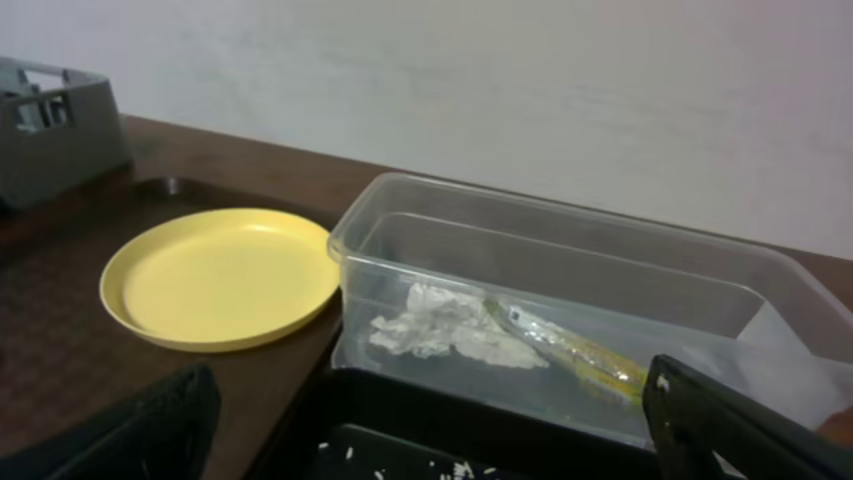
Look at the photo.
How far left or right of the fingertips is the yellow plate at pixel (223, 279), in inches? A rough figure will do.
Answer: 7 in to the left, roughly.
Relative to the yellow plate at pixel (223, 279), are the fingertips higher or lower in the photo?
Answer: The fingertips are lower in the photo.
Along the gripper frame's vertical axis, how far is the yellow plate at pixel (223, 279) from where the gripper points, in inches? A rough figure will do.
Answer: Move the gripper 4 in down.
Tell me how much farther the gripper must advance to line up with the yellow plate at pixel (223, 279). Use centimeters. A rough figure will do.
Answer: 25 cm more.
